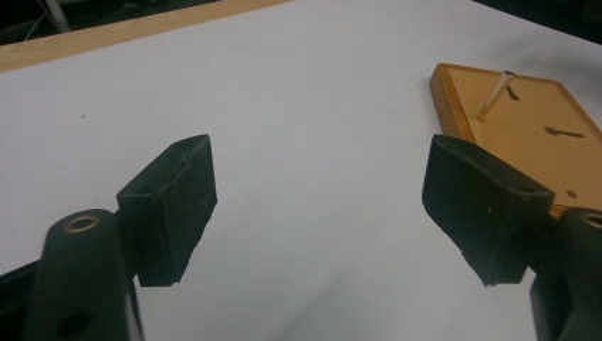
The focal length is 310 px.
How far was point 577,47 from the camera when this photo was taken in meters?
0.437

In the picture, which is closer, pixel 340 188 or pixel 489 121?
pixel 340 188

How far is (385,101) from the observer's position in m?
0.290

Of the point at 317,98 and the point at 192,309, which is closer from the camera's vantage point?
the point at 192,309

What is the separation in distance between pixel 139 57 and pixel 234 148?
16.1cm

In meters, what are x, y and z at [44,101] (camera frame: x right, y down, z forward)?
(-0.200, -0.054, 0.238)

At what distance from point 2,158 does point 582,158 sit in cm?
40.4

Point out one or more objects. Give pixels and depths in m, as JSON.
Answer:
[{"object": "thin peg", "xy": [496, 95], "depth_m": 0.242}, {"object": "counter", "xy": [128, 31], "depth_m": 0.332}, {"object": "white sheet", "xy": [305, 93], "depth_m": 0.285}, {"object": "wooden board", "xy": [533, 121], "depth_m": 0.257}]

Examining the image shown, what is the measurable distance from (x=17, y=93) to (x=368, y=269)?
294mm

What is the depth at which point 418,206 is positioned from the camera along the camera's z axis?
0.678ft

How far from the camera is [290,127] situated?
249mm

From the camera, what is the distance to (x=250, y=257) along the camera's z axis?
169 millimetres

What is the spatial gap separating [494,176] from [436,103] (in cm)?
23.5

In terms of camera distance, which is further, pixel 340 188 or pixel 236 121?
pixel 236 121

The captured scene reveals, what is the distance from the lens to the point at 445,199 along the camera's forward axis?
0.097 m

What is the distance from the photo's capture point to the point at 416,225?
19.6 cm

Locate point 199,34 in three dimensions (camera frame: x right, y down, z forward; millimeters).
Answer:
(-114, -152, 343)

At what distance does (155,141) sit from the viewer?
0.221 metres
